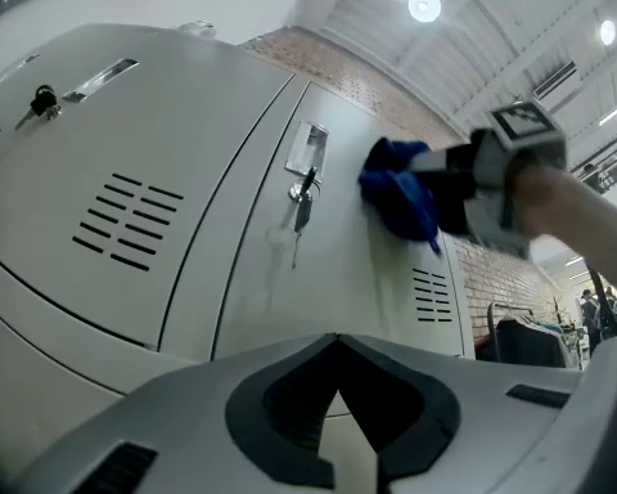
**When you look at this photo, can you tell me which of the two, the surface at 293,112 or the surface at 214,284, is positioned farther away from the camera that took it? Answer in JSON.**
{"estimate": "surface at 293,112"}

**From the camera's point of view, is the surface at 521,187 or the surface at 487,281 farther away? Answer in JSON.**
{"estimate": "surface at 487,281"}

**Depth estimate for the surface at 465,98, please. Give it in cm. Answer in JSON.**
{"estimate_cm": 271.2}

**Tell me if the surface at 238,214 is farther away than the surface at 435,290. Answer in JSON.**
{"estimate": false}

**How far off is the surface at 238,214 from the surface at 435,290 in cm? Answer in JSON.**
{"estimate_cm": 21.7}

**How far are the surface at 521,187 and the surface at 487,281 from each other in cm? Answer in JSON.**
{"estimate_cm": 150.4}

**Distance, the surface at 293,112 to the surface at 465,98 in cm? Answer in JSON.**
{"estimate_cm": 525.4}

